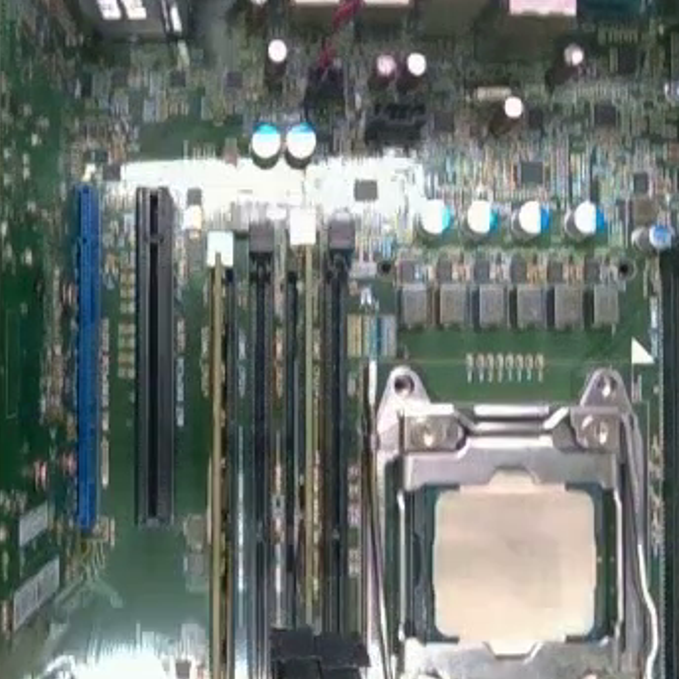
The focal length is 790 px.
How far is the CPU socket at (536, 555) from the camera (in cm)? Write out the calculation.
Real size ≈ 7.7 cm
Edges: (365, 552), (646, 557)
Size in pixels = √((646 − 365)² + (557 − 552)²) = 281 px
Depth = focal length × real size / size in pixels = 790 × 7.7 / 281 = 21.6 cm
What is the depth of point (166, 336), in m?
0.212
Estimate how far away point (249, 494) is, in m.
0.212
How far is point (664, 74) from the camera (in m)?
0.218
